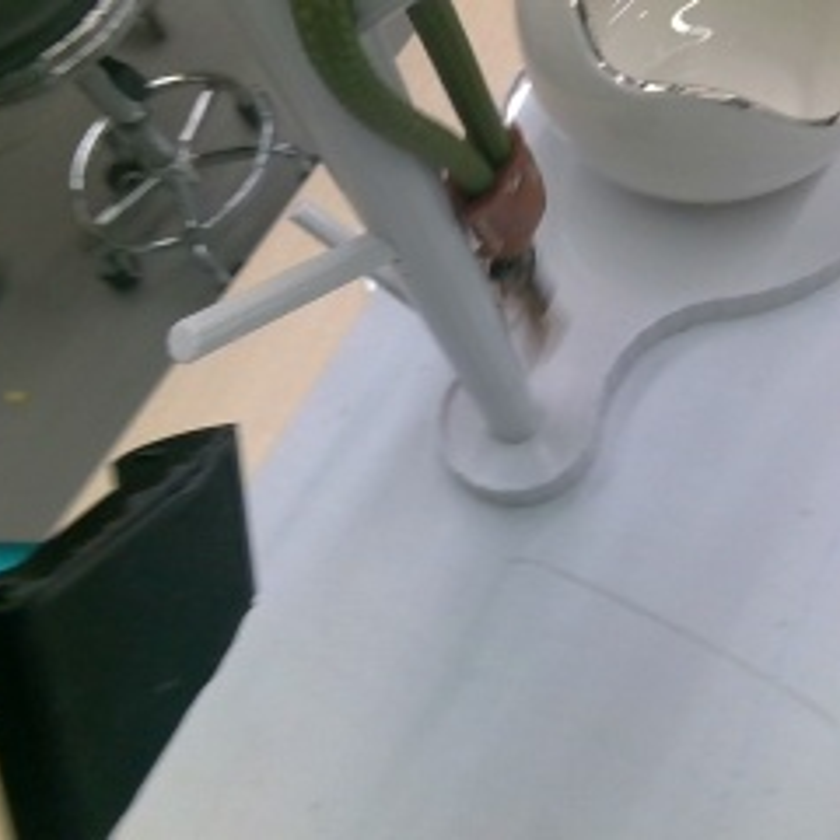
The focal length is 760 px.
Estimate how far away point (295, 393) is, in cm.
33.3
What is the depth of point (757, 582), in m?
0.249
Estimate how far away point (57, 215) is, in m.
1.298
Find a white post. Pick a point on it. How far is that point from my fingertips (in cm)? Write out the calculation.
Where the fingertips would meet: at (591, 462), depth ≈ 11.2 cm
White post: at (390, 183), depth ≈ 14.2 cm
Forward = object depth − fingertip depth = 14.2 − 11.2 = 3.0 cm
Right of the fingertips ≈ -3.5 cm
Down from the fingertips ≈ -5.1 cm
Distance = √(forward² + right² + down²) = √(3.0² + (-3.5)² + (-5.1)²) = 6.9 cm
